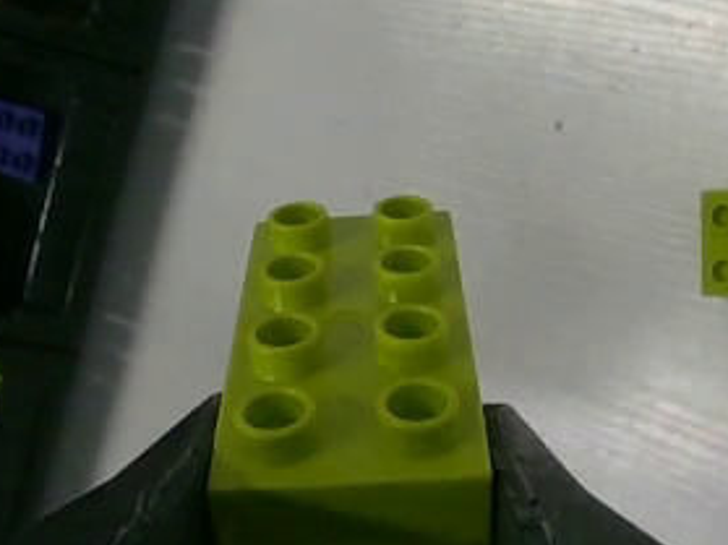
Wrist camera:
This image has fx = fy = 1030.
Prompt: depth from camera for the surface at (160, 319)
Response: ~44.3 cm

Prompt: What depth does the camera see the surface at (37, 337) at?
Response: ~42.7 cm

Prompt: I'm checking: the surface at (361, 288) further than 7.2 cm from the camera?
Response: yes

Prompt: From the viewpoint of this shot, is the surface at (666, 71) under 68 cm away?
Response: yes

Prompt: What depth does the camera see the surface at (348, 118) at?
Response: ~38.5 cm

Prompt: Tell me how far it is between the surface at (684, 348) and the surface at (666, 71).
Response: ~8.7 cm

